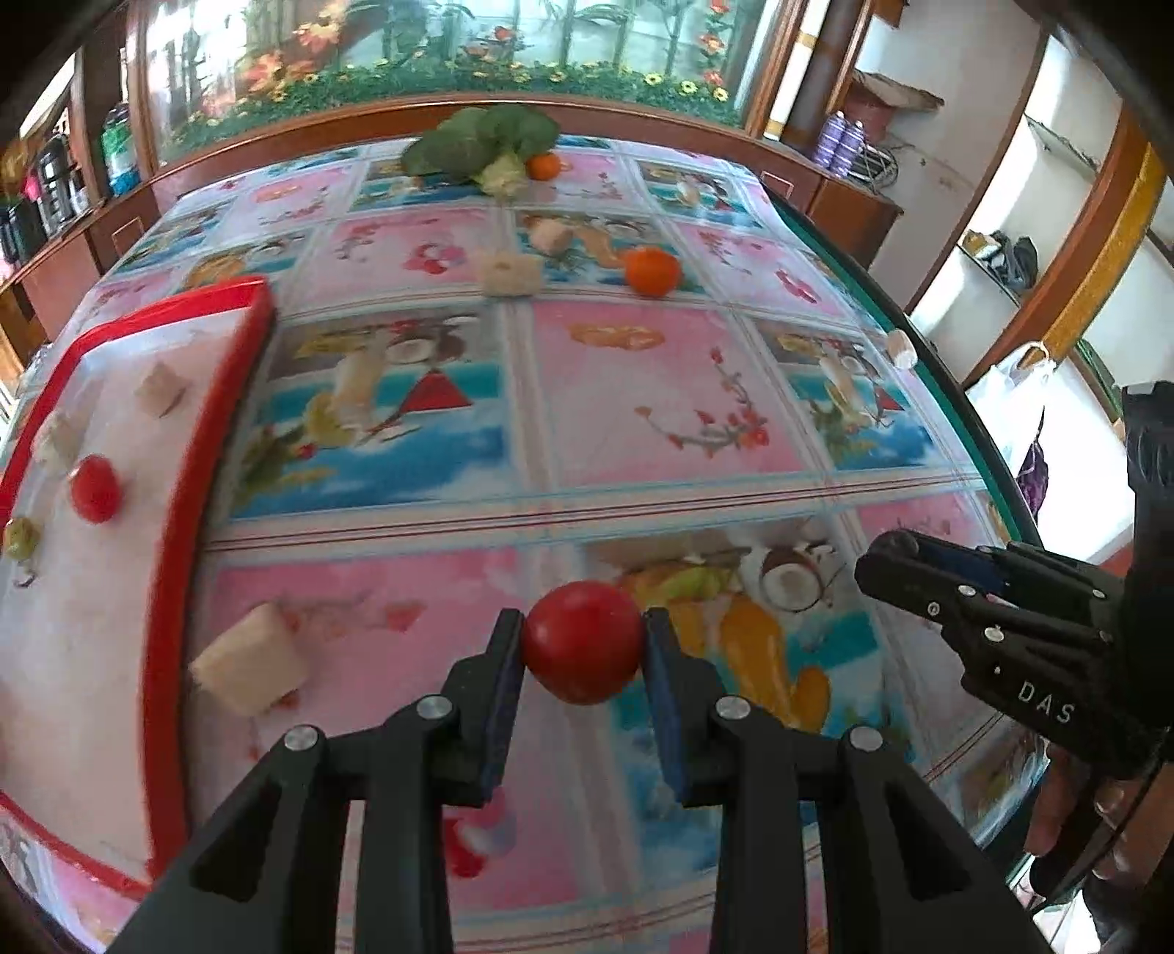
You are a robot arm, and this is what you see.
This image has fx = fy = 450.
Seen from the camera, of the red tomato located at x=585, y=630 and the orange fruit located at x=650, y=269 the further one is the orange fruit.
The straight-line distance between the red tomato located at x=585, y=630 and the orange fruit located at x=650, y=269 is 22 centimetres.
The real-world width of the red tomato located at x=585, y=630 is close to 3 centimetres.
